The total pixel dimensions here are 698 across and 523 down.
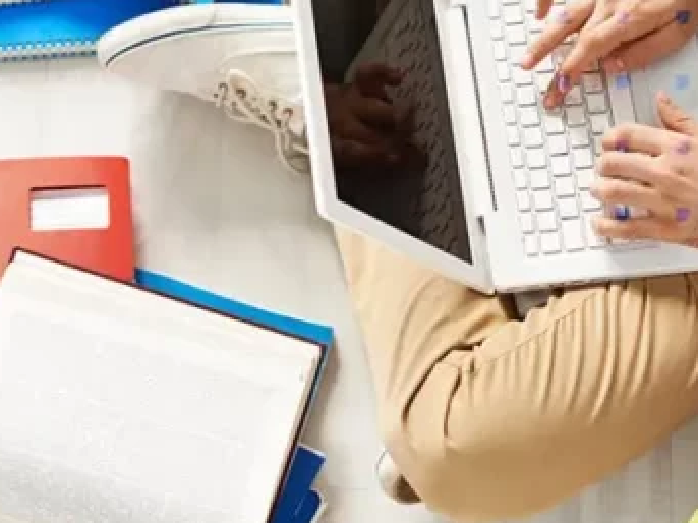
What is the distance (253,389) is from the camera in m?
1.64

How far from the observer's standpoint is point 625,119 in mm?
1517

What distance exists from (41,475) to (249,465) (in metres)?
0.20

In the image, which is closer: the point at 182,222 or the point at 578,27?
the point at 578,27

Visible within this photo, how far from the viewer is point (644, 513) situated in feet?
5.61

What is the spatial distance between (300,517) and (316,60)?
0.50m

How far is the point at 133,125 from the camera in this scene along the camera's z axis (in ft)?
5.93

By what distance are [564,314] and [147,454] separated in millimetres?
419

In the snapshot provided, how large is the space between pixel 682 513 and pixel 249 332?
472 mm

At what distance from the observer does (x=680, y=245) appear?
4.82 feet

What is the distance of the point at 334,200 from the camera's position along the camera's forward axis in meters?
1.33

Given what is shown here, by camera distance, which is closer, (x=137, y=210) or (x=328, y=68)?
(x=328, y=68)

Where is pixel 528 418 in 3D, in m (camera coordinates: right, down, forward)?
(0.15, 0.14, 1.47)

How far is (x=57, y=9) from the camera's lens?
1800 millimetres

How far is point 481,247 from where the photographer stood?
4.88 ft

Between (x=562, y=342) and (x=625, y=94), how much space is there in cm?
23

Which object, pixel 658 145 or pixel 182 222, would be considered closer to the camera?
pixel 658 145

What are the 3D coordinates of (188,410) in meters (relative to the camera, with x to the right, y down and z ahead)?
(-0.15, 0.14, 1.62)

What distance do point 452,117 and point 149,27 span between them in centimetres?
32

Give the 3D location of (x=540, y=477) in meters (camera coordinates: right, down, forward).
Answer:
(0.17, 0.19, 1.51)

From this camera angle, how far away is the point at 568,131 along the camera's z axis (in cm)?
151
